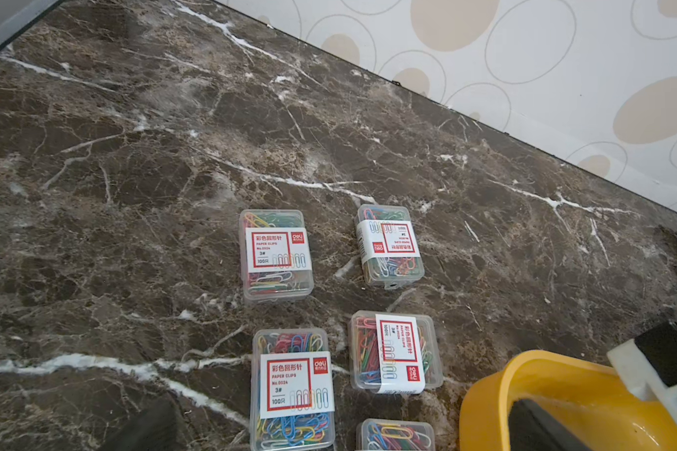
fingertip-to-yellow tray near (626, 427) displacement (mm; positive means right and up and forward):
[267, -205, 135]
